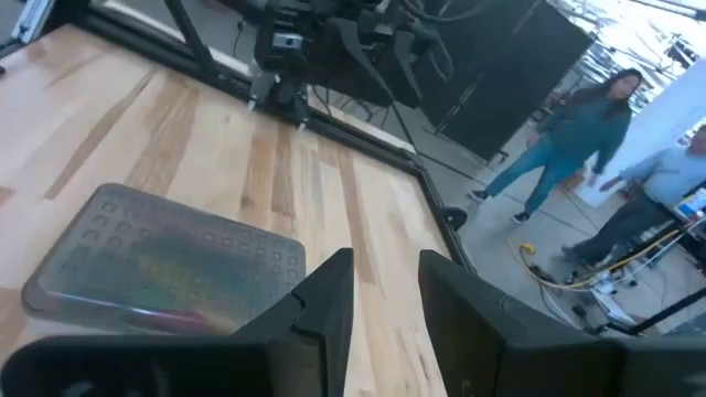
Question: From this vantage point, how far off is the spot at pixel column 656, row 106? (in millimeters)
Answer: I'd say 3569 mm.

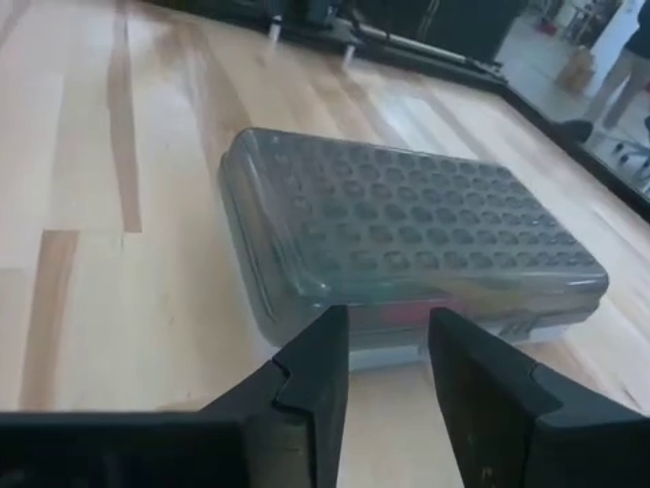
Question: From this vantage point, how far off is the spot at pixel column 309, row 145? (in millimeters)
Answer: I'd say 234 mm.

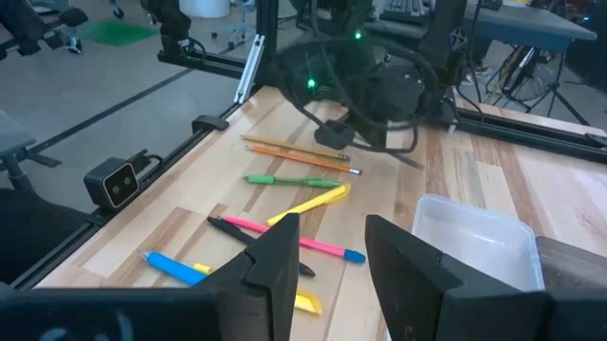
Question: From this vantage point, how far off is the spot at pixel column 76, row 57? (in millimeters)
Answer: I'd say 2840 mm.

